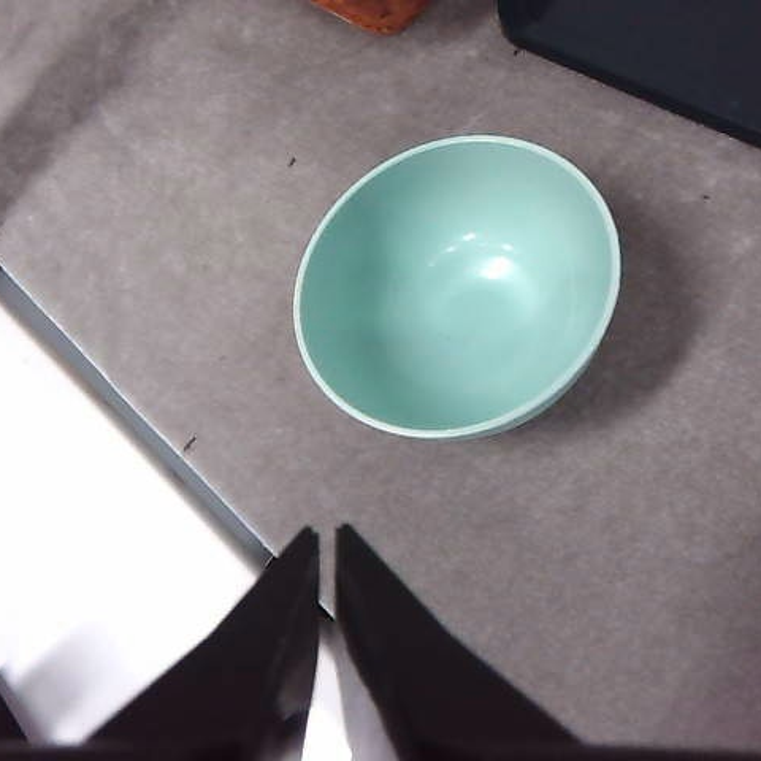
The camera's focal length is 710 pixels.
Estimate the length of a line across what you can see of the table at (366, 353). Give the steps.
True span ≈ 25.5 cm
Edge pixels: (261, 531), (541, 61)
Span in pixels = sqrt((541 - 261)^2 + (531 - 61)^2) = 547 px
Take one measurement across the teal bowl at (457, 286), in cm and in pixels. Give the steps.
True span ≈ 11.7 cm
Edge pixels: (295, 286), (619, 286)
Span in pixels = 619 - 295 = 324 px
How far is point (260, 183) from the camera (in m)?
0.39
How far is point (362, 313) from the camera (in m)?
0.31
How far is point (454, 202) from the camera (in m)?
0.29
